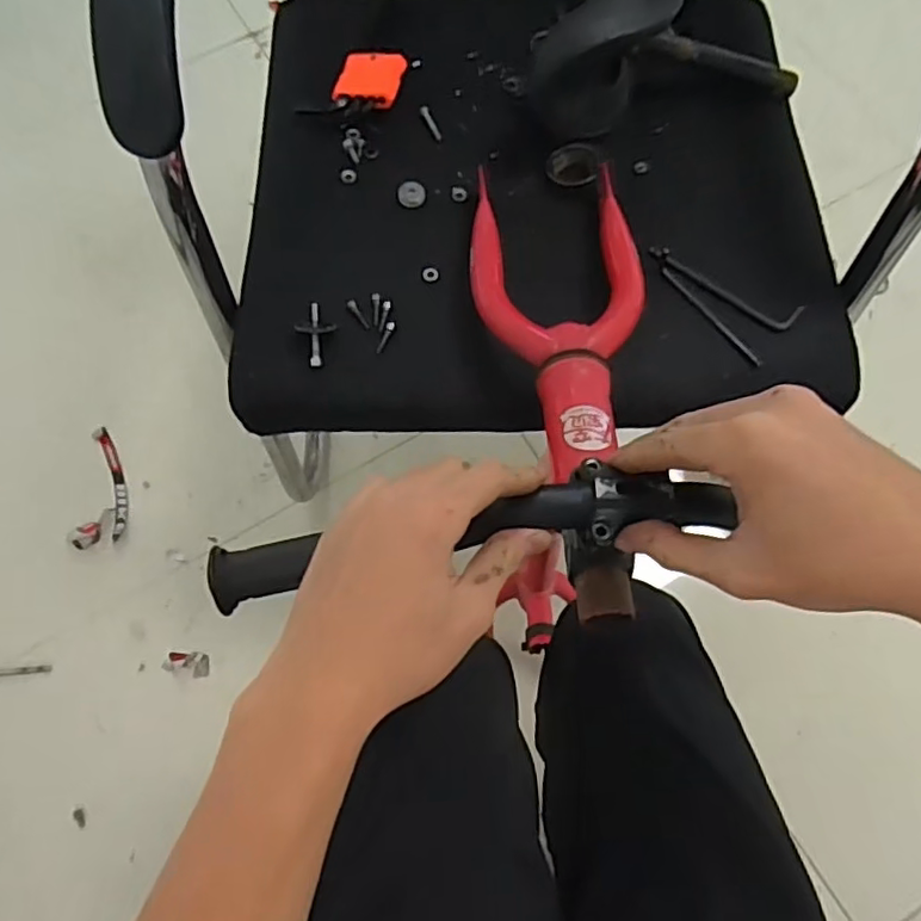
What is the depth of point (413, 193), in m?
0.594
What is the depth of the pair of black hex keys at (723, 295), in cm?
55.3
